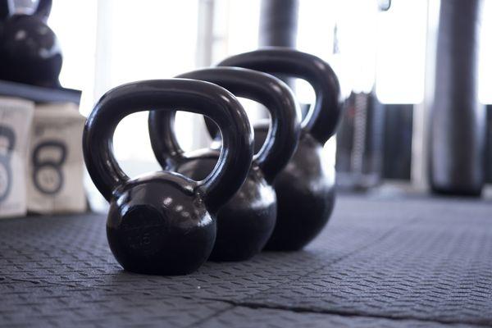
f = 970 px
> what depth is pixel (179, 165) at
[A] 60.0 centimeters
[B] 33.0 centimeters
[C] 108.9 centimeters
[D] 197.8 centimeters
[C] 108.9 centimeters
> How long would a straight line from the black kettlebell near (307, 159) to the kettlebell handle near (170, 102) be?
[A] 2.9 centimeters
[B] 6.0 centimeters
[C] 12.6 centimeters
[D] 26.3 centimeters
[D] 26.3 centimeters
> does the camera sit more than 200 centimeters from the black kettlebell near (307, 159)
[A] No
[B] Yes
[A] No
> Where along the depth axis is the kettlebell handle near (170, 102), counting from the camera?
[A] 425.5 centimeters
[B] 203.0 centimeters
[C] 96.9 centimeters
[C] 96.9 centimeters
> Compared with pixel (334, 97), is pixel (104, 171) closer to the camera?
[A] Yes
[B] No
[A] Yes
